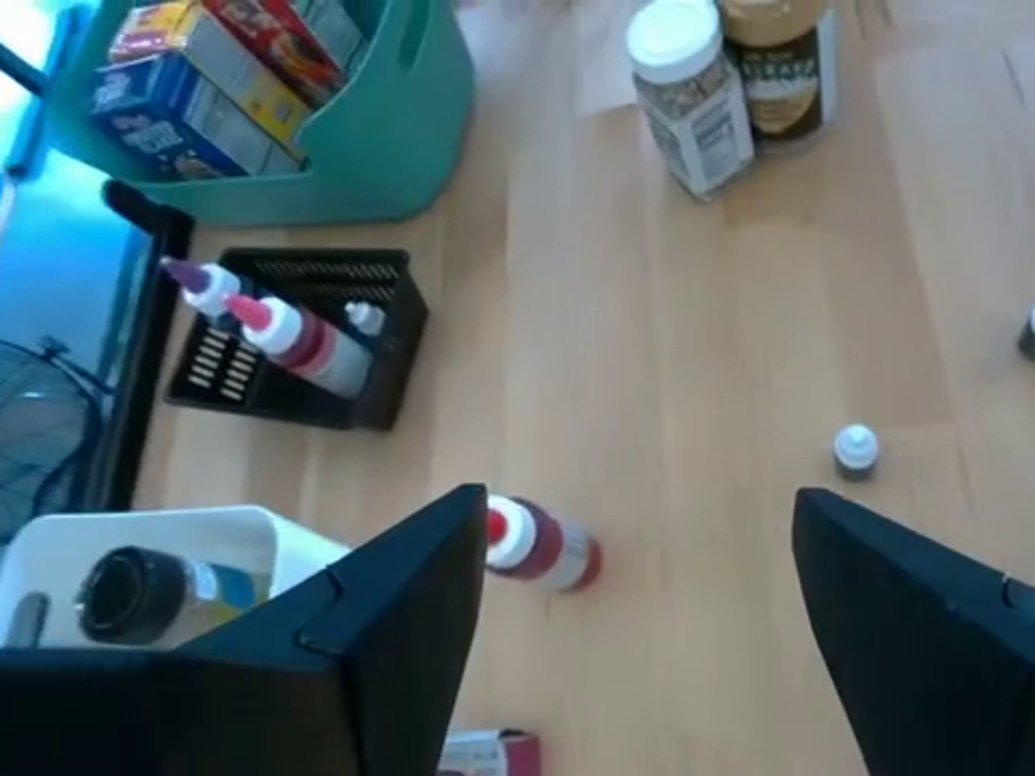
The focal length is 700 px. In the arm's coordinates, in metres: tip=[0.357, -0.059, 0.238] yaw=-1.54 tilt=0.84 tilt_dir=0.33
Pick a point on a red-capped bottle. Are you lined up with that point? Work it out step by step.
Red-capped bottle: at (533, 546)
Where the gripper would land if it went straight down: (765, 651)
Gap right in the image ≈ -0.084 m
Gap up in the image ≈ 0.038 m
Image right, in the arm's axes = (cos(yaw), sin(yaw)) = (cos(-1.54), sin(-1.54)) = (0.031, -1.000)
Image up, in the arm's axes = (-sin(yaw), cos(yaw)) = (1.000, 0.031)
Move = gap right · image right + gap up · image up = -0.084 · (0.031, -1.000) + 0.038 · (1.000, 0.031) = (0.035, 0.085) m
Target = tip + move = (0.357, -0.059) + (0.035, 0.085) = (0.392, 0.026) m
Length of the move = √(0.035² + 0.085²) = 0.092 m
Lined up (within 0.02 m)? 0.092 ≥ 0.02, so no
